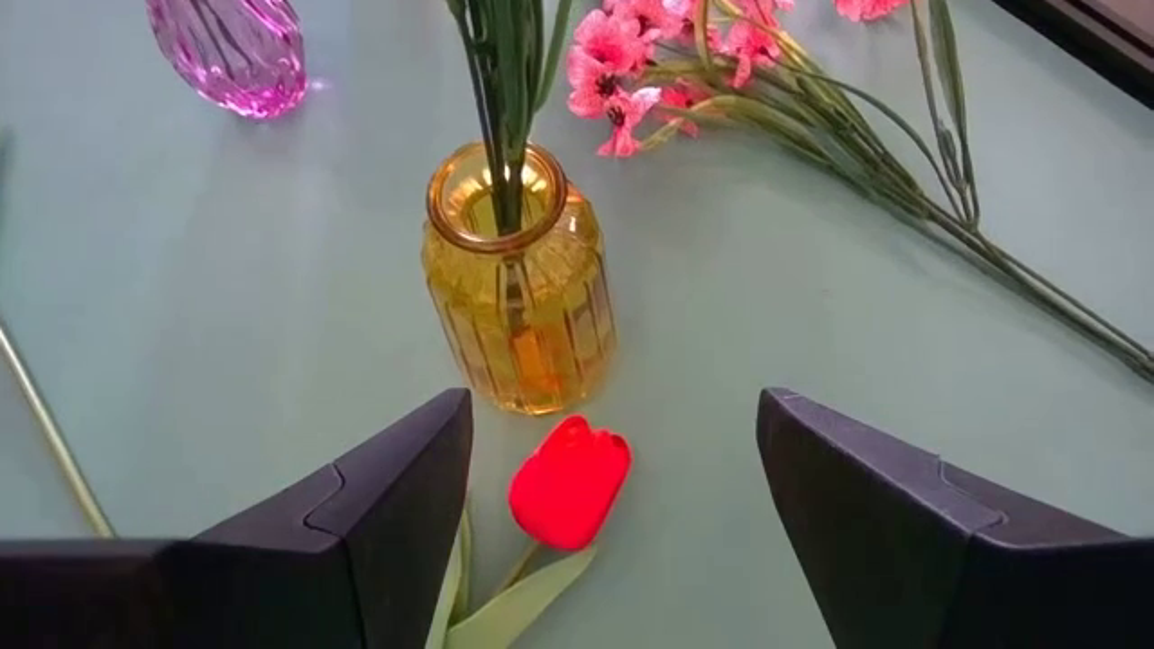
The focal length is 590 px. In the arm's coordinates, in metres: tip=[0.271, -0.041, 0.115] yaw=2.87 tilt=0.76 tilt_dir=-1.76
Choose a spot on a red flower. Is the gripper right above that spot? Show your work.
Red flower: pixel (568, 482)
Going straight down, the gripper lands at: (625, 496)
Offset right in the picture: about -0.021 m
Offset up in the picture: about 0.004 m
Picture right, in the arm's axes = (cos(yaw), sin(yaw)) = (cos(2.87), sin(2.87)) = (-0.963, 0.268)
Picture up, in the arm's axes = (-sin(yaw), cos(yaw)) = (-0.268, -0.963)
Move = offset right * picture right + offset up * picture up = -0.021 * (-0.963, 0.268) + 0.004 * (-0.268, -0.963) = (0.019, -0.009) m
Goal = tip + move = (0.271, -0.041) + (0.019, -0.009) = (0.290, -0.050) m
Length of the move = sqrt(0.019^2 + (-0.009)^2) = 0.021 m
Lined up (within 0.02 m)? 0.021 >= 0.02, so no
